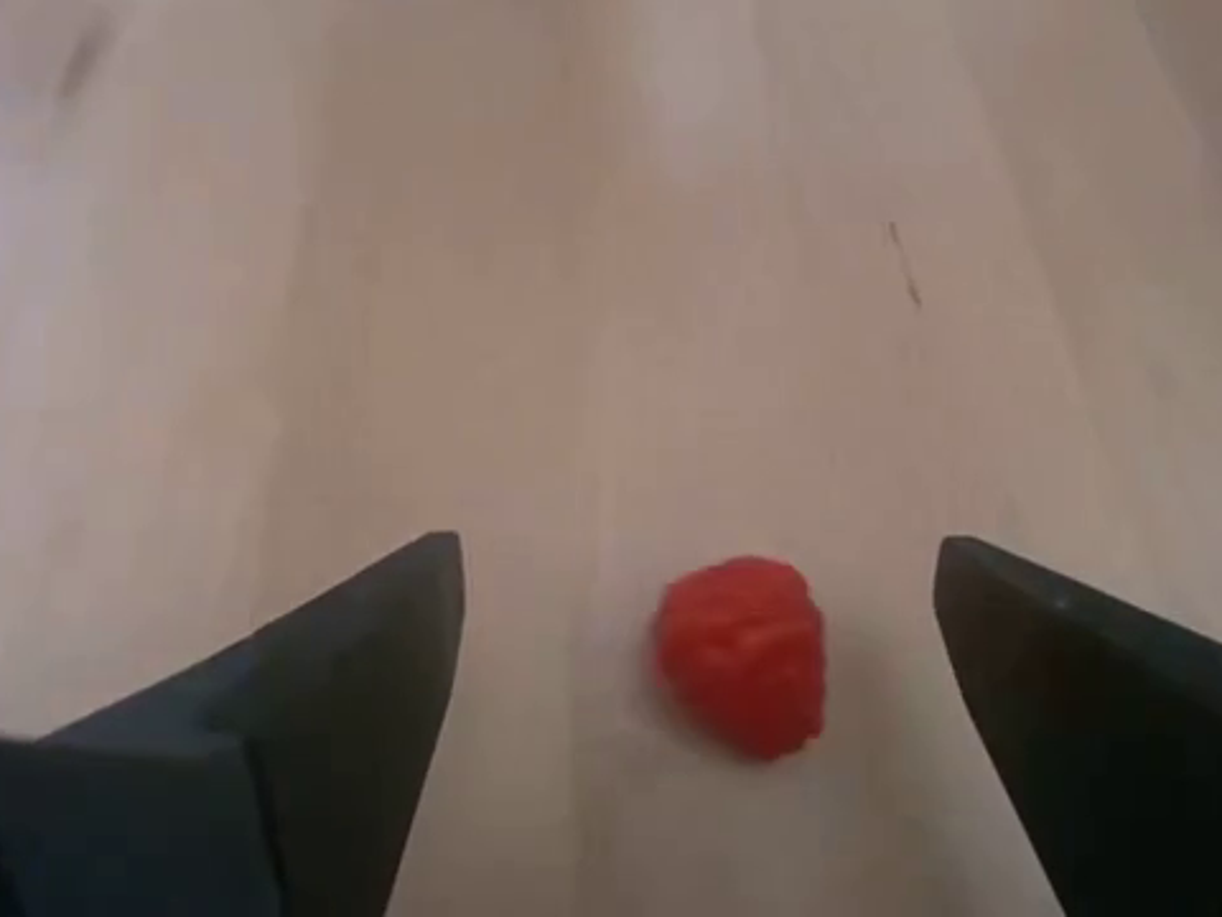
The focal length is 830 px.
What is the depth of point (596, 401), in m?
0.145
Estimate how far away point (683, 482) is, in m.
0.139
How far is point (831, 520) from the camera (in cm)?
13.7
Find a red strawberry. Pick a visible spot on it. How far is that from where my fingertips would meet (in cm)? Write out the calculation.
Where the fingertips would meet: at (693, 593), depth ~ 10.9 cm
Red strawberry: at (737, 632), depth ~ 10.8 cm
Ahead = object depth - fingertip depth = 10.8 - 10.9 = -0.1 cm
Right of the fingertips ~ 0.6 cm
Down from the fingertips ~ 0.5 cm
Straight-line distance = sqrt(ahead**2 + right**2 + down**2) = sqrt((-0.1)**2 + 0.6**2 + 0.5**2) = 0.8 cm
